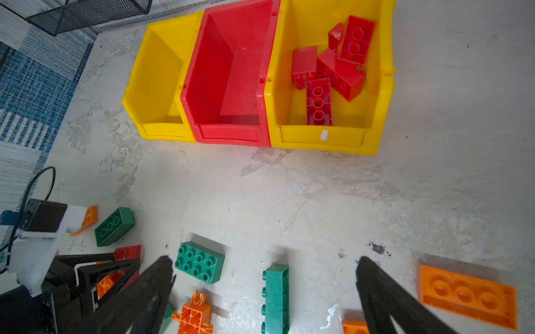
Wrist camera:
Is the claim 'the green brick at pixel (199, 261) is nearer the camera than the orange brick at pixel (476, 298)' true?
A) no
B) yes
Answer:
A) no
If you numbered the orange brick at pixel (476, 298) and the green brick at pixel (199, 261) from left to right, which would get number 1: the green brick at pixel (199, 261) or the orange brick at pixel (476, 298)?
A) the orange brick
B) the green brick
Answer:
B) the green brick
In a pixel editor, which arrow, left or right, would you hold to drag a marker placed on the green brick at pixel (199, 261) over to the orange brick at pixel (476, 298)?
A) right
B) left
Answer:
A) right
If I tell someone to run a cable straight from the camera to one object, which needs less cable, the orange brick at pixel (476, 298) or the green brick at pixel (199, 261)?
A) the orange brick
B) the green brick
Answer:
A) the orange brick
